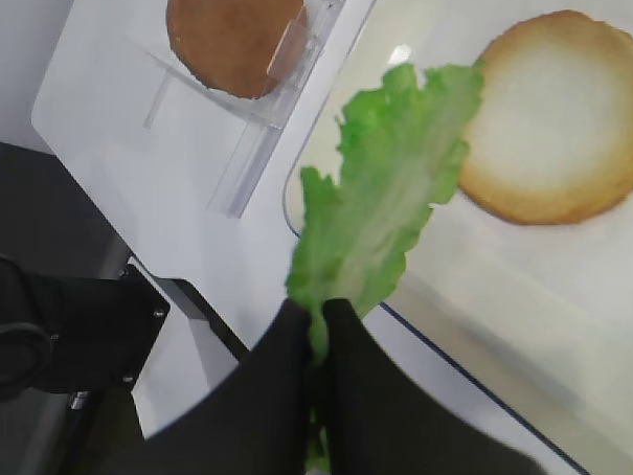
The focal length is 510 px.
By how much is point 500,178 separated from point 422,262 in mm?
64

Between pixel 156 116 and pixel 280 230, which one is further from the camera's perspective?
pixel 156 116

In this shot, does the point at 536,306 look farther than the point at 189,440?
Yes

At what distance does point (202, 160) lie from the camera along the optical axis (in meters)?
0.424

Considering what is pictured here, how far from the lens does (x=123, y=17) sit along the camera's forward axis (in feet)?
1.821

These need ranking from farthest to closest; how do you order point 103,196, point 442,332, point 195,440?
point 103,196, point 442,332, point 195,440

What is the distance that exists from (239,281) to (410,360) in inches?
5.87

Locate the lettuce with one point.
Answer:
(386, 208)

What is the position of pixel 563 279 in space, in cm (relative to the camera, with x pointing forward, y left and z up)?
(23.1, -11.1, -1.9)

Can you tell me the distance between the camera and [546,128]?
22.8 cm

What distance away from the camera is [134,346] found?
45.5cm

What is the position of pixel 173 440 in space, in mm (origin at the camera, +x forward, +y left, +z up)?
(63, 17, -25)

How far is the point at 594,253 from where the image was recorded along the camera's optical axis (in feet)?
0.734

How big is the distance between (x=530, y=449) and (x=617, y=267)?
89 mm

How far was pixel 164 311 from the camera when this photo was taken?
46.1cm

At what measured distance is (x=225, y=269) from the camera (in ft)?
1.265

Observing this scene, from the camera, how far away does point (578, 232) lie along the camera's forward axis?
0.229 metres
